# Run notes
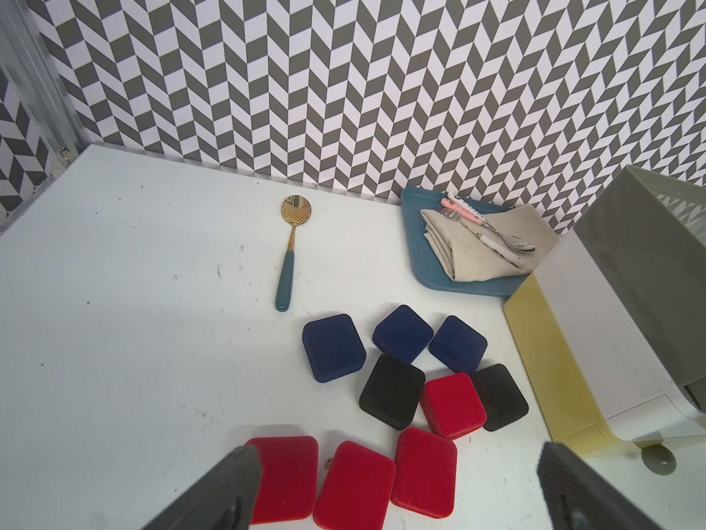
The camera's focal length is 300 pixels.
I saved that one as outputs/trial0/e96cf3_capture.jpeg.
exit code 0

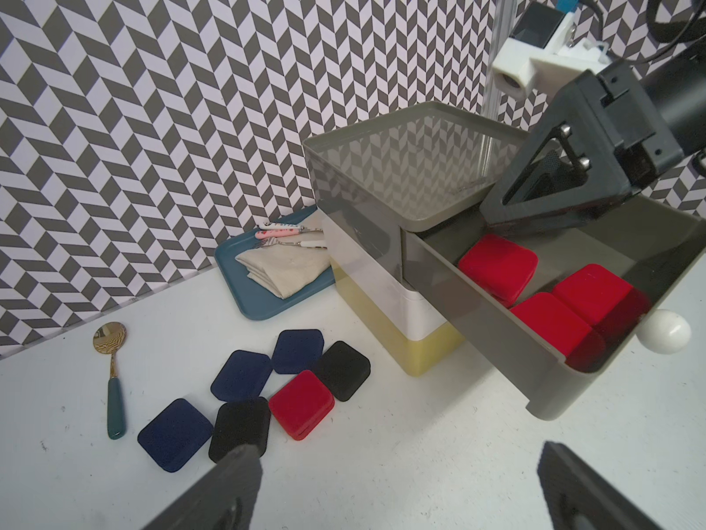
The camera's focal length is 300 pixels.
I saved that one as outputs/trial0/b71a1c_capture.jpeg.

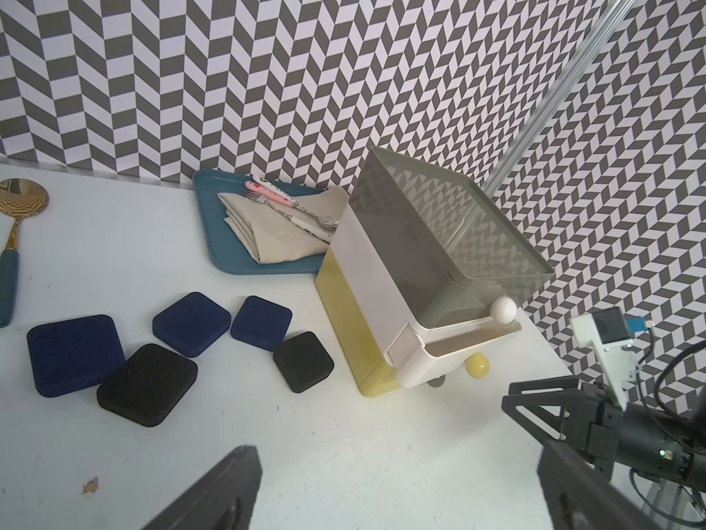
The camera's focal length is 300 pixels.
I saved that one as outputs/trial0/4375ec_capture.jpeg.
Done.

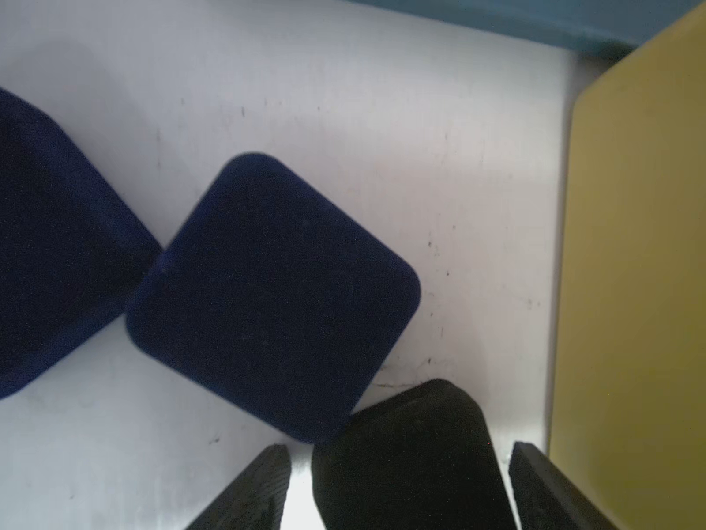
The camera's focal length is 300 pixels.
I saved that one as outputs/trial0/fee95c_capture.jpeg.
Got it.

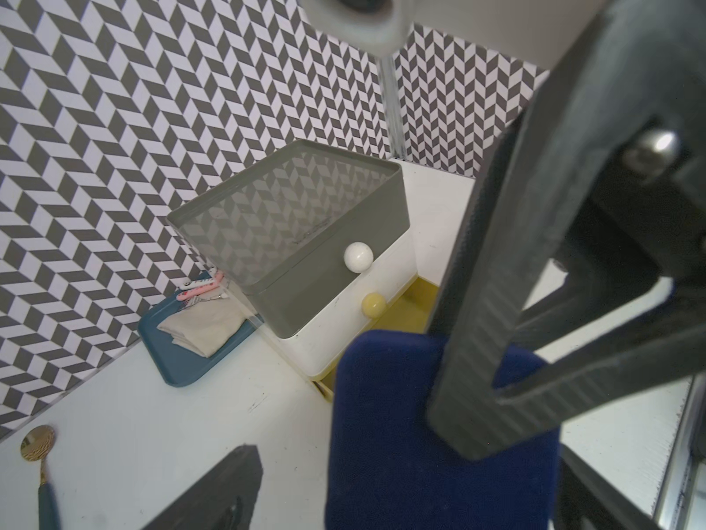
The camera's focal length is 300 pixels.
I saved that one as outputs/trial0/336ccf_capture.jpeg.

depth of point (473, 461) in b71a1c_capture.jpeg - 28cm
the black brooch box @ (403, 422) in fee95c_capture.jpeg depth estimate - 9cm
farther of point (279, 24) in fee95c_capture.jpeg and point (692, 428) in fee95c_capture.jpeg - Point (279, 24) in fee95c_capture.jpeg
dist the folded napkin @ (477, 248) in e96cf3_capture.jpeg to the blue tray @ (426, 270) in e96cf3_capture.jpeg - 9cm
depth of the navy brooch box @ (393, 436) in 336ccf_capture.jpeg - 8cm
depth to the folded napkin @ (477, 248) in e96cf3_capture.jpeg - 45cm
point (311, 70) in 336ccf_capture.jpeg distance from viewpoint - 66cm
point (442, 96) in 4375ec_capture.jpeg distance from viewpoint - 58cm
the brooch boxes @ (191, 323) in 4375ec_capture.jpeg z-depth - 35cm
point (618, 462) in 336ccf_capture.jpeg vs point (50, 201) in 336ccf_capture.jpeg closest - Point (618, 462) in 336ccf_capture.jpeg
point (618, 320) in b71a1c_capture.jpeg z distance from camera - 19cm
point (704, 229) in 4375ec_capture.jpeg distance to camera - 48cm
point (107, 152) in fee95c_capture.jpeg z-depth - 9cm
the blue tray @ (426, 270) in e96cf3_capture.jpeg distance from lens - 43cm
